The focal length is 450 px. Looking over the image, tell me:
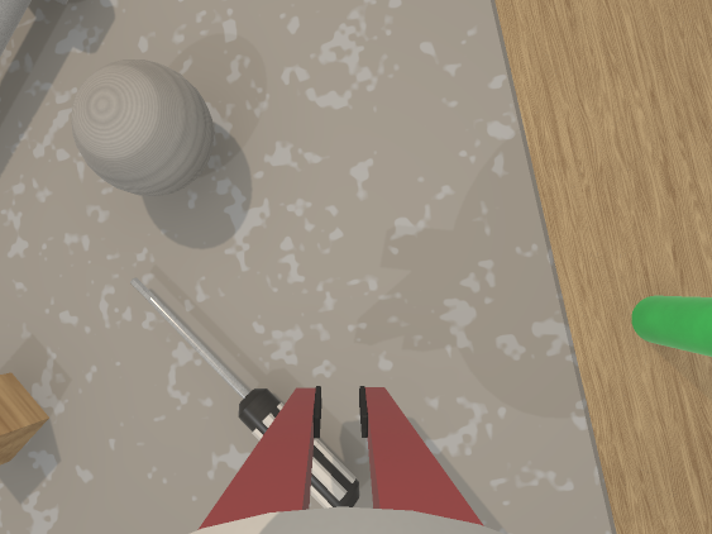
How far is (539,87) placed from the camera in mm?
906

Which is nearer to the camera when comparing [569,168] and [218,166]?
[218,166]

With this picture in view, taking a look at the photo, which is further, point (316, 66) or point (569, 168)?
point (569, 168)

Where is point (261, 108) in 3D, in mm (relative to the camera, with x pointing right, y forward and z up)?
(-35, 166, 58)

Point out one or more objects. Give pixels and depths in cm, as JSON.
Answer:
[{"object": "ball", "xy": [142, 127], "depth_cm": 12.8}, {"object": "screwdriver", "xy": [261, 413], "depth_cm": 14.7}]

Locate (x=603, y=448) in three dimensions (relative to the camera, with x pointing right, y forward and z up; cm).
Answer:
(46.8, 86.0, -34.3)

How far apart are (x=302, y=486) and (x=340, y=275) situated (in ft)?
0.267

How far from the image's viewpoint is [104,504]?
16.7cm

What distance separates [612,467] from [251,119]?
968mm

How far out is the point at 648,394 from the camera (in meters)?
0.855

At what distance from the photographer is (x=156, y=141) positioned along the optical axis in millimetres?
131

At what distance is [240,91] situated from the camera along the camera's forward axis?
16.7 cm

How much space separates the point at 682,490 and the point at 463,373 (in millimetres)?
965

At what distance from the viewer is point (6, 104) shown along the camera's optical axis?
7.09 inches

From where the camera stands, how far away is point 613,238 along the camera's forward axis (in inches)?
34.45

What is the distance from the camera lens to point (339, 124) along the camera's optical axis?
0.529 ft

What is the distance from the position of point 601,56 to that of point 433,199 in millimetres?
947
